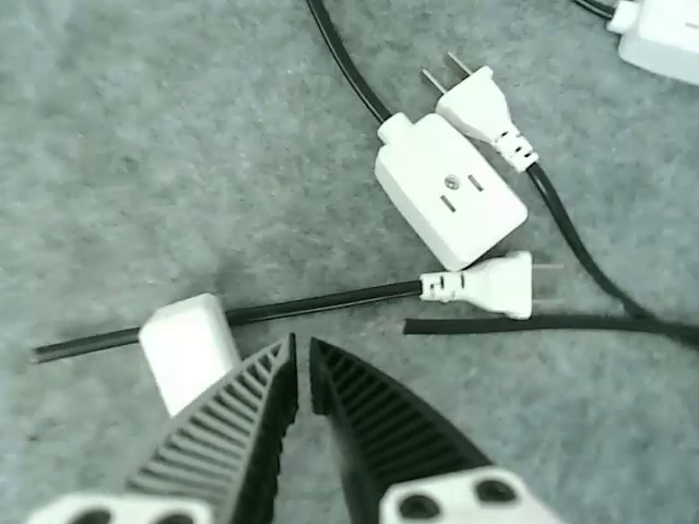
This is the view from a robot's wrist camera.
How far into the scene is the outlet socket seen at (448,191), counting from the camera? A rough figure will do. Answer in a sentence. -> I'd say 165 millimetres.
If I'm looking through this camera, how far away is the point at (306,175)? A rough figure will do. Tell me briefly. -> Close to 181 millimetres.
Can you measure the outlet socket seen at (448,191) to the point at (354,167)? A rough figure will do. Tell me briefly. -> About 38 millimetres apart.
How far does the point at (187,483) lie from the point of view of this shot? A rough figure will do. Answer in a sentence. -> That's 79 millimetres.
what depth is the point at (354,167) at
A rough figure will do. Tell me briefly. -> 183 millimetres from the camera.
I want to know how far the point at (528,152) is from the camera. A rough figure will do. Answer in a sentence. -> That's 174 millimetres.
